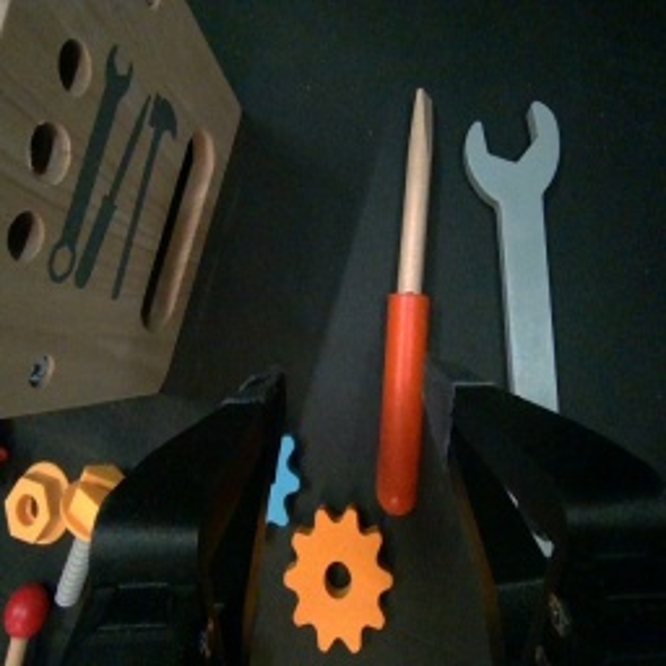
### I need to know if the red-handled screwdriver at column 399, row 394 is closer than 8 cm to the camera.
No.

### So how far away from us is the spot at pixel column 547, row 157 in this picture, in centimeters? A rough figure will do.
Around 19 cm.

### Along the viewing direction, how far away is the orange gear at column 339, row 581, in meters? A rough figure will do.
Around 0.20 m.

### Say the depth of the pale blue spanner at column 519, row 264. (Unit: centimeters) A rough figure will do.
Around 19 cm.

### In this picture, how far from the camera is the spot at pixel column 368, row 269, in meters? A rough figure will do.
Around 0.20 m.

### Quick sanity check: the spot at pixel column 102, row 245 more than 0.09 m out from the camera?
Yes.

